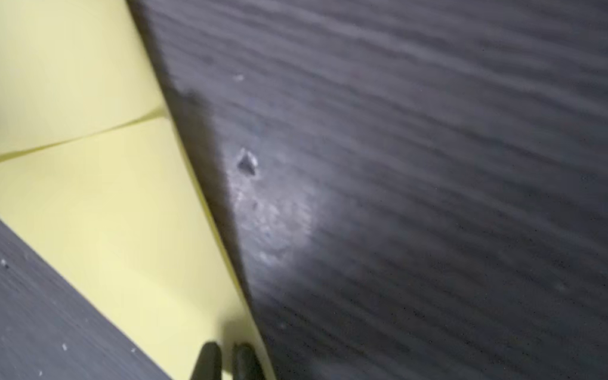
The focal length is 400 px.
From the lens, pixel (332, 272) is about 0.083 metres away.
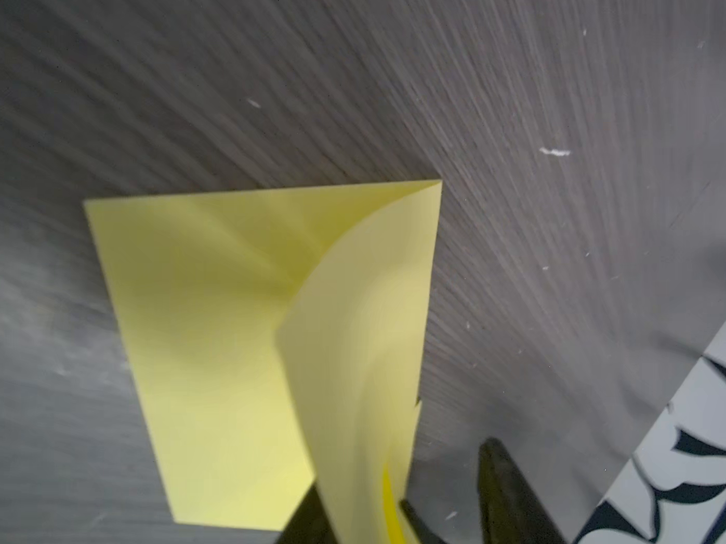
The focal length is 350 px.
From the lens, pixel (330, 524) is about 0.070 metres away.
